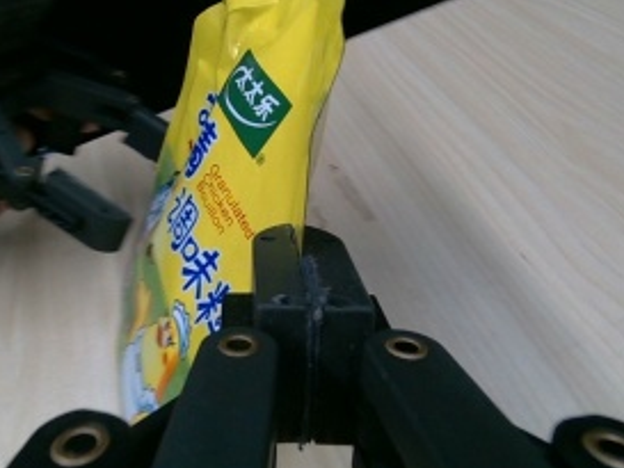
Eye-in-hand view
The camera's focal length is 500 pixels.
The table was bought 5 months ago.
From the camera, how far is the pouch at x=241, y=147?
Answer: Around 12.8 cm
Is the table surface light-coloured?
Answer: Yes, the table surface is light-coloured.
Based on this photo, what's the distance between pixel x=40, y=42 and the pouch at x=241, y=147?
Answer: Around 18.3 cm
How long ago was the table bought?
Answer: The table was bought 5 months ago.
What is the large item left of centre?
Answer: It is a yellow pouch of granulated chicken bouillon.
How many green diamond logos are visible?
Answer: There is one green diamond logo.
